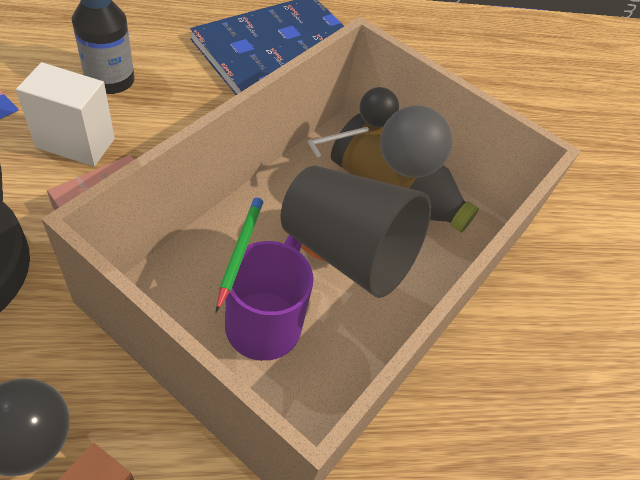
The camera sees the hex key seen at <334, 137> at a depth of 59.9cm.
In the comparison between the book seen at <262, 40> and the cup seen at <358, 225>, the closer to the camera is the cup.
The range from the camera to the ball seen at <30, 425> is 40.4cm.
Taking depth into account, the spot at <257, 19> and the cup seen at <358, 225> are 44.8cm apart.
